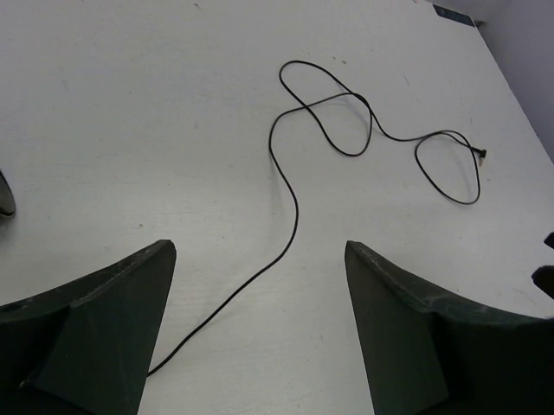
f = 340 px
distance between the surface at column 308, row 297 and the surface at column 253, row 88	9.5 inches
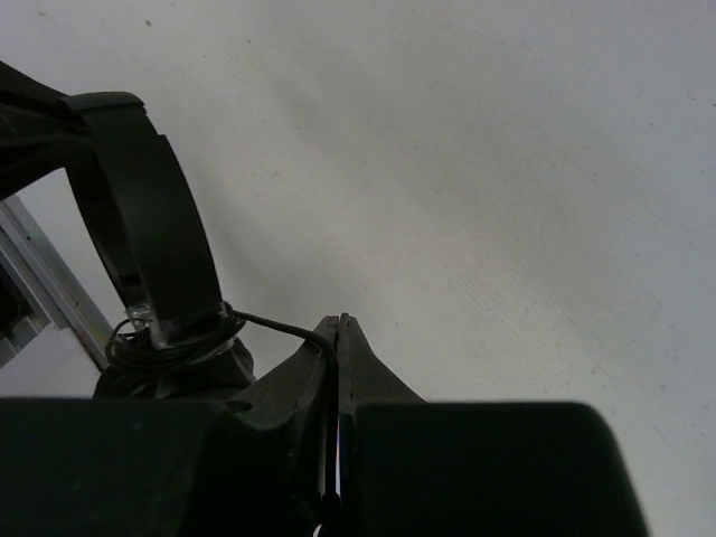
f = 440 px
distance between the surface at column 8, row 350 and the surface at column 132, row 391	13.4 inches
